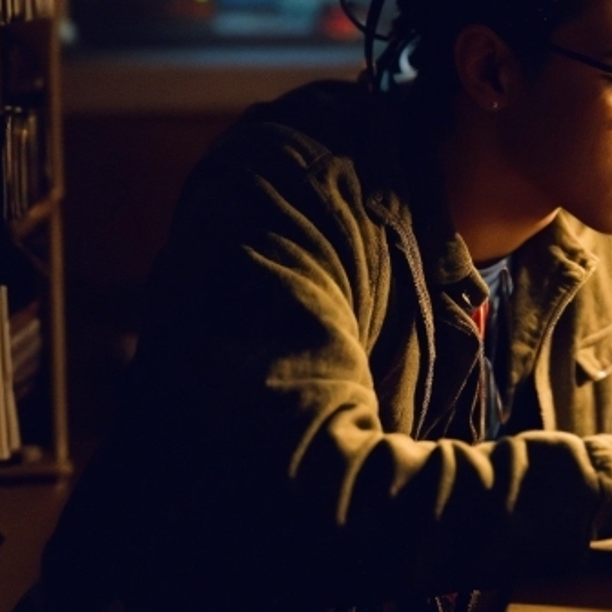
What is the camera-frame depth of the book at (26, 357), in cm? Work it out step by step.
Edges: (24, 306), (28, 393)
True span across the line of sight ≈ 13.2 cm
Span in the image = √((28 − 24)² + (393 − 306)²) = 87 px
Focal length ≈ 1490 px
Distance from the camera = focal length × true span / span in the image = 1490 × 13.2 / 87 = 226.1 cm
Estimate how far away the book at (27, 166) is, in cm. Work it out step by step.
Edges: (15, 107), (19, 222)
True span across the line of sight ≈ 16.8 cm
Span in the image = √((19 − 15)² + (222 − 107)²) = 115 px
Distance from the camera = focal length × true span / span in the image = 1490 × 16.8 / 115 = 217.7 cm
